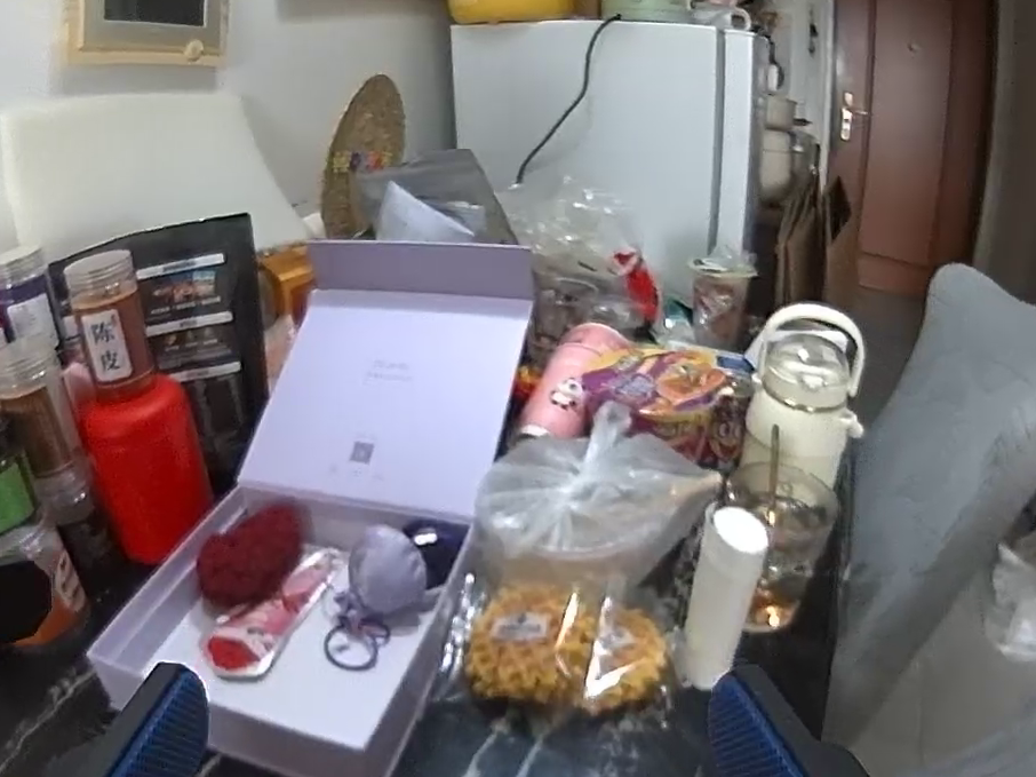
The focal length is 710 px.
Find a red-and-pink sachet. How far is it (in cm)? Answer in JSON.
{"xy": [269, 625], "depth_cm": 51.7}
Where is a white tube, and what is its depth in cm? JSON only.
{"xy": [724, 595], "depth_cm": 42.1}
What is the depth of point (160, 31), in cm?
62.7
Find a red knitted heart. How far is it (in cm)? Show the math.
Pixel: (248, 550)
Endpoints: (233, 524), (276, 593)
Size in the image = sqrt((276 - 233)**2 + (593 - 524)**2) = 81 px
Actual size ~ 6.5 cm
Distance from the camera = focal length * actual size / size in the image = 710 * 6.5 / 81 = 57.0 cm
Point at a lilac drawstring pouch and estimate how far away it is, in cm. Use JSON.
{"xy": [385, 579], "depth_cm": 50.8}
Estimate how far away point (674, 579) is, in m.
0.557
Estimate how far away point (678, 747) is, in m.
0.423
